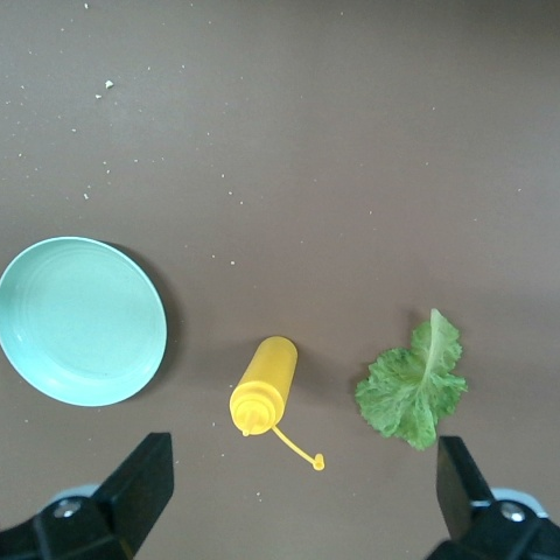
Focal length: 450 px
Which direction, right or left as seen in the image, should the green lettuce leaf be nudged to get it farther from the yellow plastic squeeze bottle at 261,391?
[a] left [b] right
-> [b]
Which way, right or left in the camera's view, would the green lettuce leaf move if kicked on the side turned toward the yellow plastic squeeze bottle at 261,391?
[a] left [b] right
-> [b]
